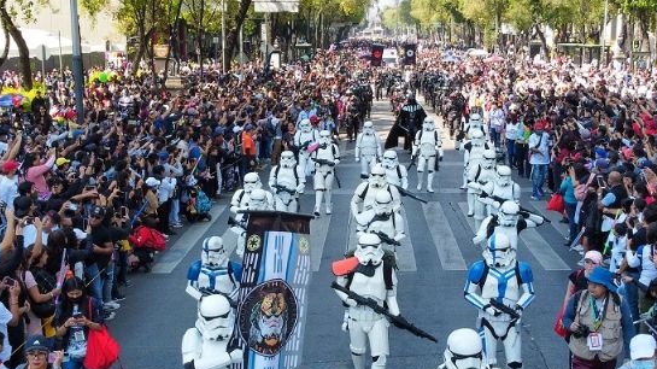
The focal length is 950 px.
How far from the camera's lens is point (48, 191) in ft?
44.2

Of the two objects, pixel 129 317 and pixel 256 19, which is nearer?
pixel 129 317

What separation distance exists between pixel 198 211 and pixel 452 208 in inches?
210

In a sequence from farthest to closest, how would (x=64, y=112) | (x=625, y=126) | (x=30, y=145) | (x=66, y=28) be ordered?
(x=66, y=28) > (x=64, y=112) > (x=625, y=126) > (x=30, y=145)

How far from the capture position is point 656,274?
955 cm

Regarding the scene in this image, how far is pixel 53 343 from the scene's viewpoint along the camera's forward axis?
6702 millimetres

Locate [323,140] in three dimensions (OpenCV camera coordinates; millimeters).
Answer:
(-95, -853, 18543)

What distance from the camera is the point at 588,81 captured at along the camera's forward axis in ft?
145

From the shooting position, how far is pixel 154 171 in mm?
16187

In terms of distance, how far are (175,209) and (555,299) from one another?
7.57 m

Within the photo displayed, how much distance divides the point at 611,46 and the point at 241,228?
71.8 m

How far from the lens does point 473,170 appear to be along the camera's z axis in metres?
17.5

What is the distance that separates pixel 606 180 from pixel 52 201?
8041 mm

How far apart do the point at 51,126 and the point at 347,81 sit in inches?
765

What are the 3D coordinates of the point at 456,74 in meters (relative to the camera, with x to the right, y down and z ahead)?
(6.27, -5.40, 46.95)

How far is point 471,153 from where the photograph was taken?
59.7 feet

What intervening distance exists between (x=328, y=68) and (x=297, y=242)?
48.9 meters

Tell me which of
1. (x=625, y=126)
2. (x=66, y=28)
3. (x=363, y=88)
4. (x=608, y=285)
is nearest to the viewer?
(x=608, y=285)

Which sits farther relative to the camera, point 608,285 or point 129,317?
point 129,317

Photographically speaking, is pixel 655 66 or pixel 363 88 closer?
pixel 363 88

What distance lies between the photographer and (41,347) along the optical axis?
6468 mm

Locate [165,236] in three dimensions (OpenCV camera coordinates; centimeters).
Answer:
(-287, 93, 1668)

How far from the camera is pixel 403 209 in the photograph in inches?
772
